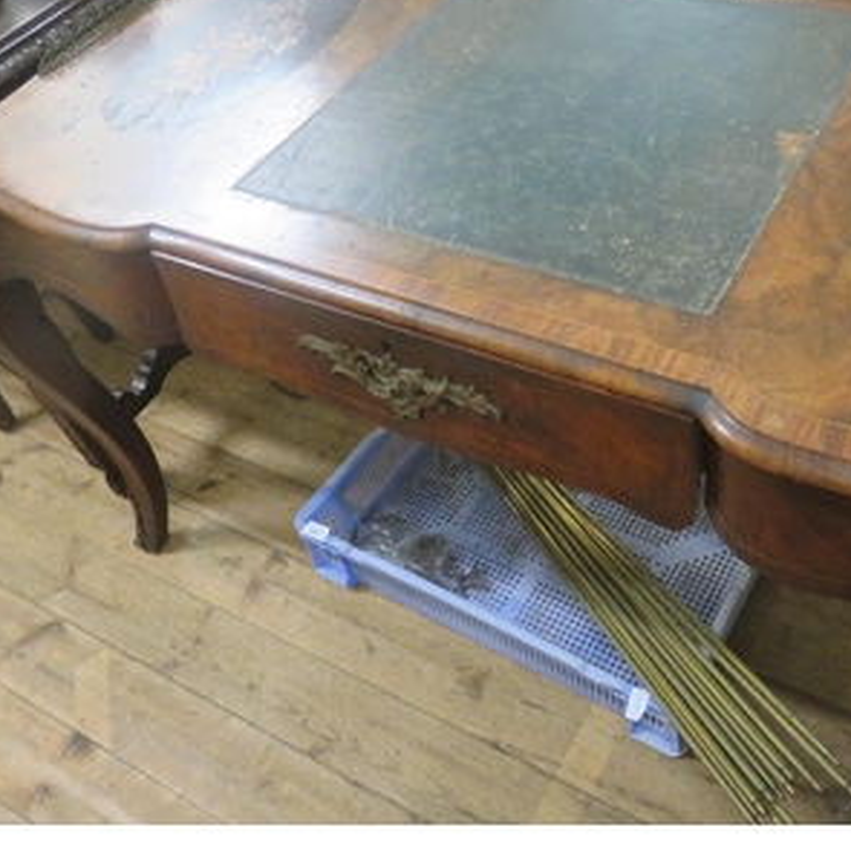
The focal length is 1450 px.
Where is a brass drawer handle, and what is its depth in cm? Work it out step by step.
Pixel: (399, 382)
Edge pixels: (298, 344), (500, 419)
Size in pixels = sqrt((500 - 298)**2 + (419 - 344)**2) = 215 px
Physical size ~ 20.4 cm
Distance from the camera = focal length * physical size / size in pixels = 1450 * 20.4 / 215 = 137.6 cm
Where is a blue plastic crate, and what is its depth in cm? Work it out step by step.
Pixel: (503, 569)
Edge pixels: (312, 500), (722, 633)
Size in pixels = sqrt((722 - 312)**2 + (633 - 500)**2) = 431 px
Physical size ~ 53.5 cm
Distance from the camera = focal length * physical size / size in pixels = 1450 * 53.5 / 431 = 180.0 cm
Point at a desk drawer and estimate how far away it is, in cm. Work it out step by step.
Pixel: (445, 390)
Edge pixels: (162, 275), (699, 477)
Size in pixels = sqrt((699 - 162)**2 + (477 - 275)**2) = 574 px
Physical size ~ 53.4 cm
Distance from the camera = focal length * physical size / size in pixels = 1450 * 53.4 / 574 = 134.9 cm
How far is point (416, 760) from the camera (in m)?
1.703
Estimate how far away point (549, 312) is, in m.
1.280
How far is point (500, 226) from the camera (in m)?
1.376
